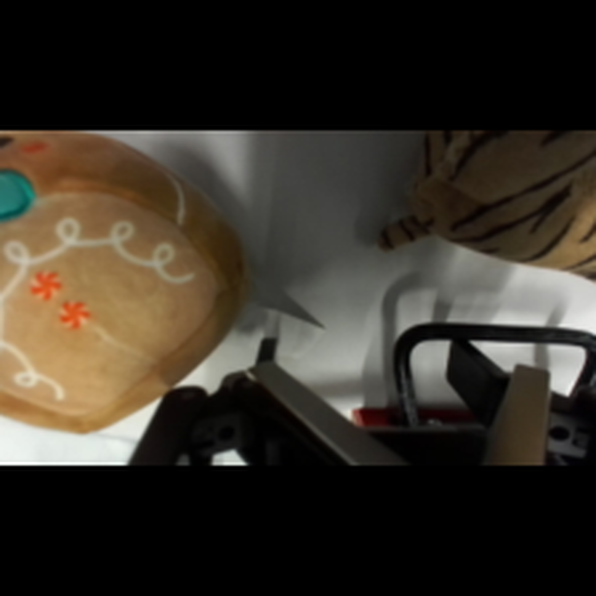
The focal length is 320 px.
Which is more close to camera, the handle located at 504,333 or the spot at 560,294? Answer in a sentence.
It's the handle located at 504,333.
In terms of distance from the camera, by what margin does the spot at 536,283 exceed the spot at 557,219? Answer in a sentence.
The gap is 72 millimetres.
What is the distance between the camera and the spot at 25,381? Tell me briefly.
Approximately 89 millimetres.
